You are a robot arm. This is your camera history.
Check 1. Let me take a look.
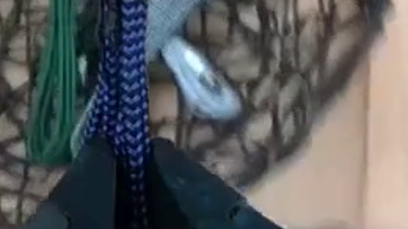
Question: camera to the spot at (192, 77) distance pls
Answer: 12.9 in

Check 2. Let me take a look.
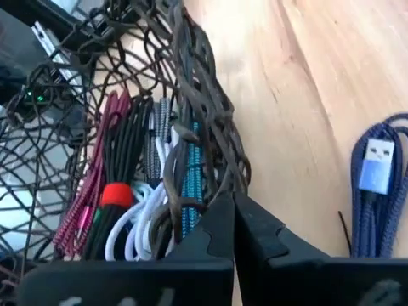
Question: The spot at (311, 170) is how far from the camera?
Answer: 7.1 in

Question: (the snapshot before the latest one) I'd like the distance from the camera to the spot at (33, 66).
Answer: 14.4 in

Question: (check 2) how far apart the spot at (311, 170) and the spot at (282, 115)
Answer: 2.0 in

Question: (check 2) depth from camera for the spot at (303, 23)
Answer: 9.1 in

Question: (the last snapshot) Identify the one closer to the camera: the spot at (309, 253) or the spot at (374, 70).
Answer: the spot at (309, 253)

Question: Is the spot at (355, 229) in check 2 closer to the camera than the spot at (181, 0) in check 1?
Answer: yep

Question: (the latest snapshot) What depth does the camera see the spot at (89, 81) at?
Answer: 19.2 in

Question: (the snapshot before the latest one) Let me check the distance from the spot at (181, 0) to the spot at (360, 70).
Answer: 4.7 in

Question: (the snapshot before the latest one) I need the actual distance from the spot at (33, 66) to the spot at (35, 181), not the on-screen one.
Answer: 3.4 in

